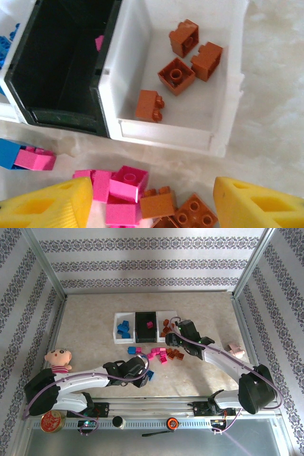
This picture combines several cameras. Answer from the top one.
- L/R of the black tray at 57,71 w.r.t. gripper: left
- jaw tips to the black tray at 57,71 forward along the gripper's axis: 19.7cm
